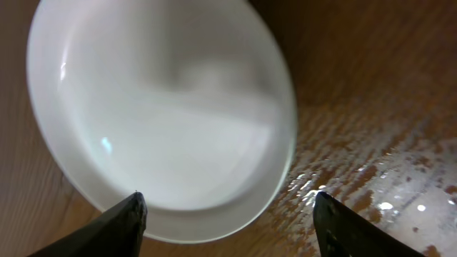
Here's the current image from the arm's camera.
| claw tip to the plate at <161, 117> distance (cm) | 10.1 |
